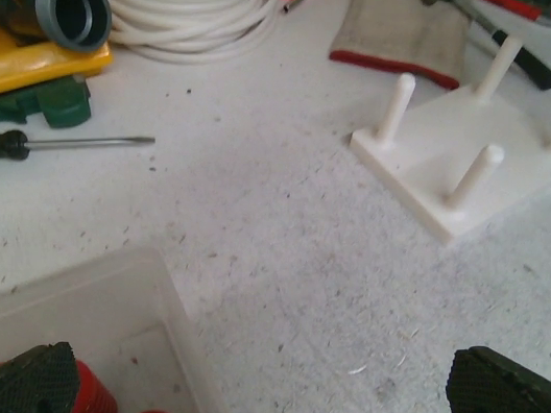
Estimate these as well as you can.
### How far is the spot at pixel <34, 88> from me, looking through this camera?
Looks like 13.4 inches.

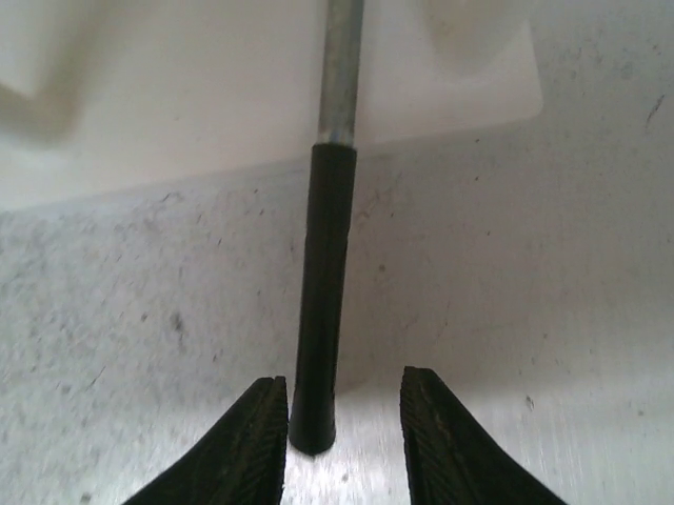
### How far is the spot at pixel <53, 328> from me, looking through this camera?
Looks like 4.9 inches.

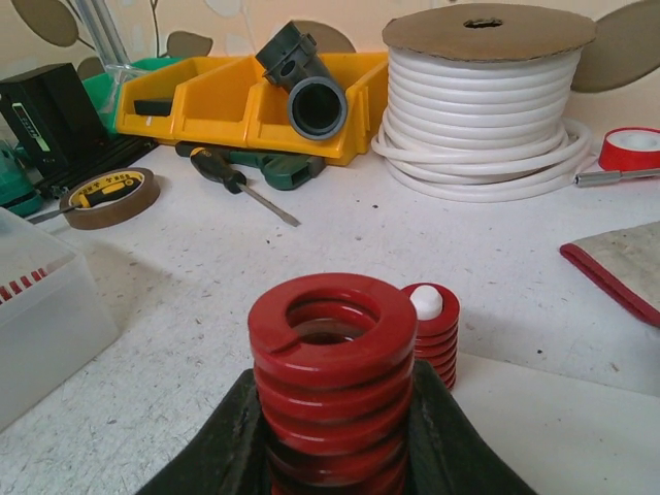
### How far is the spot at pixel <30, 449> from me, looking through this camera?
Looks like 8.6 inches.

